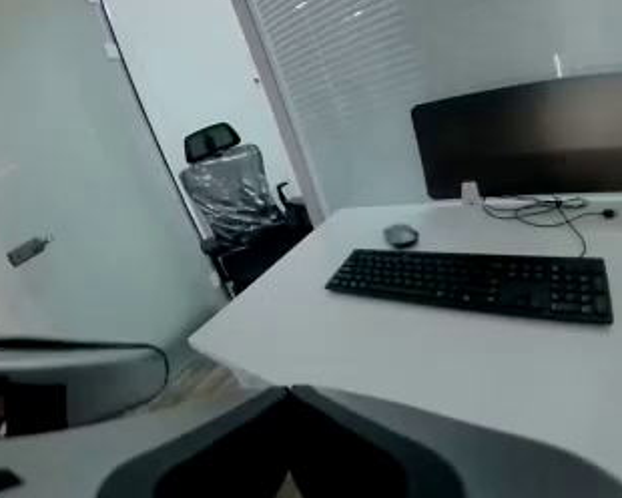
(1) Estimate the camera's range to the mouse seen at (398, 237).
A: 62.8 cm
B: 26.1 cm
C: 97.4 cm
D: 40.5 cm
Solution: A
(2) Calculate the distance from the mouse seen at (398, 237) to the spot at (55, 282).
A: 427.7 cm
B: 144.7 cm
C: 248.8 cm
Solution: B
(3) Depth-wise, how much farther is the spot at (19, 123) than the spot at (526, 221)?
A: 74.2 cm
B: 19.6 cm
C: 10.1 cm
D: 38.2 cm
Solution: D
(4) What's the length of the vector from the spot at (318, 254) to the spot at (65, 195)?
A: 123.3 cm
B: 78.5 cm
Solution: A
